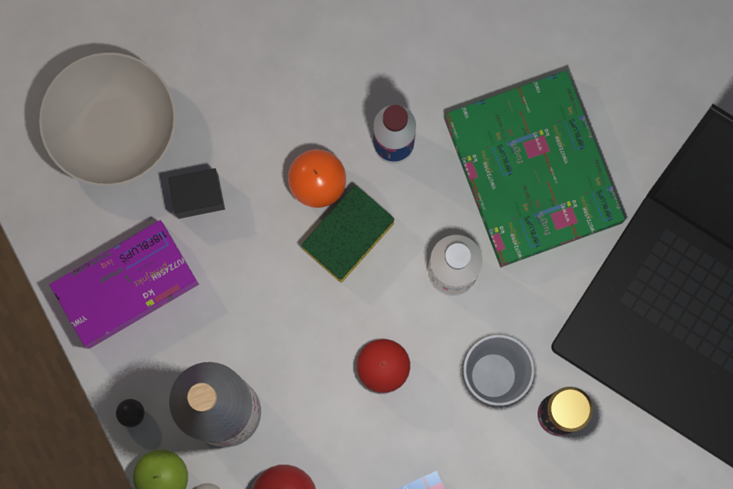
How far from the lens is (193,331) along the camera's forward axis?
2.148 m

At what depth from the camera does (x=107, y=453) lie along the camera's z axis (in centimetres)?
289.1

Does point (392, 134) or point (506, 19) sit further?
point (506, 19)

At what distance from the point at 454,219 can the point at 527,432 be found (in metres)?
0.283

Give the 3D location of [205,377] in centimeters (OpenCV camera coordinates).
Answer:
(-17.6, 14.6, 186.8)

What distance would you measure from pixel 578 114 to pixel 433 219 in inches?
8.92

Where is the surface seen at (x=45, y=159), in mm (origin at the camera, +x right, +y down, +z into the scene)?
(-411, -109, 2182)

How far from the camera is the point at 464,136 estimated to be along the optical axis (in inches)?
84.81

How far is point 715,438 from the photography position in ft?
6.938

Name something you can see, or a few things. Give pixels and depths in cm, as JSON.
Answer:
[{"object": "box", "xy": [124, 284], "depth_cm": 211.6}]

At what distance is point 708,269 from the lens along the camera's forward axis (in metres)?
2.145

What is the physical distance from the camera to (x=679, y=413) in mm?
2119

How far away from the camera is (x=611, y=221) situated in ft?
7.012

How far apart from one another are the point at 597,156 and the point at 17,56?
754 millimetres

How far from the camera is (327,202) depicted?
212.7 centimetres

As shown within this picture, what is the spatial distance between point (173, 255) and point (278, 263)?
0.441ft
